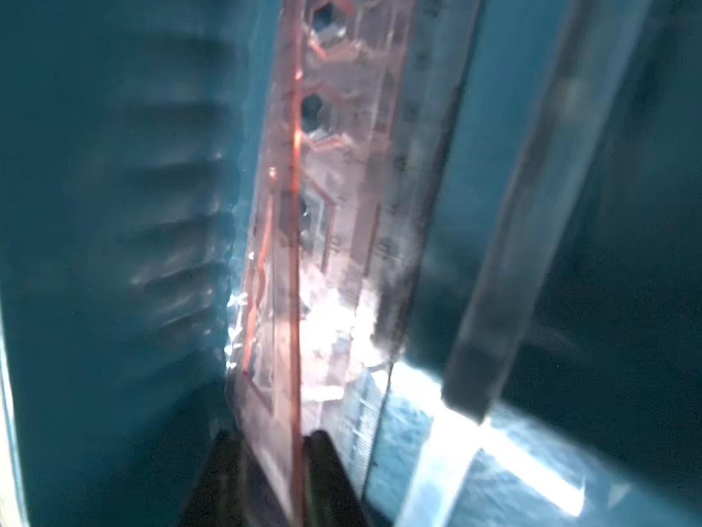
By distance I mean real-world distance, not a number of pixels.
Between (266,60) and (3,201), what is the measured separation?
0.070 metres

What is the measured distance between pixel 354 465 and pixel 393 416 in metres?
0.023

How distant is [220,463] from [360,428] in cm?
5.4

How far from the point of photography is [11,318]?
0.082 metres

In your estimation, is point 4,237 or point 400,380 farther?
point 400,380

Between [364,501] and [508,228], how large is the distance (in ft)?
0.283

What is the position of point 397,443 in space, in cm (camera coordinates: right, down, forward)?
(1.1, 4.3, 12.4)

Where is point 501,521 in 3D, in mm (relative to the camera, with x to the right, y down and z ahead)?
(32, 54, 116)

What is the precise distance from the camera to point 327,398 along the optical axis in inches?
5.18

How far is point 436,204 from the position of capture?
0.327ft

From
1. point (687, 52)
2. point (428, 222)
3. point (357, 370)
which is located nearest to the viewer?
point (687, 52)

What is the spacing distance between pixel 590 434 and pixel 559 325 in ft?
0.069

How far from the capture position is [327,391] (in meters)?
0.131

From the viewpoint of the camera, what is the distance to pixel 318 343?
0.127 meters

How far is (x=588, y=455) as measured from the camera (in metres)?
0.101

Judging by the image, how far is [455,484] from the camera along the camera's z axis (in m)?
0.119

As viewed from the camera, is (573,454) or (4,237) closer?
(4,237)

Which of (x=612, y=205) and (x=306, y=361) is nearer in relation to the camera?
(x=612, y=205)

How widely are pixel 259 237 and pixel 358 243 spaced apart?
0.033m

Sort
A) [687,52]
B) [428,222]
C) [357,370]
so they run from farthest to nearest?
[357,370], [428,222], [687,52]

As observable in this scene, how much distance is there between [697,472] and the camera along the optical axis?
9.3cm

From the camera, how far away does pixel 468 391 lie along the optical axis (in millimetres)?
109

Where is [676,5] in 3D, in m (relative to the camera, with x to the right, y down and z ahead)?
(0.048, -0.037, 0.072)
